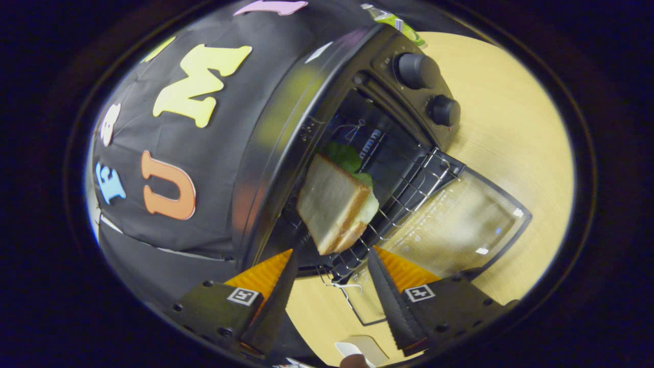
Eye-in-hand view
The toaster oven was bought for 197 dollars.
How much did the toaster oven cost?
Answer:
The toaster oven cost 197 dollars.
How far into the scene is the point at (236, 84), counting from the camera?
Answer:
Roughly 352 mm.
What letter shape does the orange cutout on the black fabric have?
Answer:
The letter U
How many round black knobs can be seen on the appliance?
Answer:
Two
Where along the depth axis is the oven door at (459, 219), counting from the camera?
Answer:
It's roughly 159 mm from the lens.
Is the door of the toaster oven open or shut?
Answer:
The toaster oven's door is open.
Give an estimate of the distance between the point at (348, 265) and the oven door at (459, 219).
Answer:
They're about 177 mm apart.
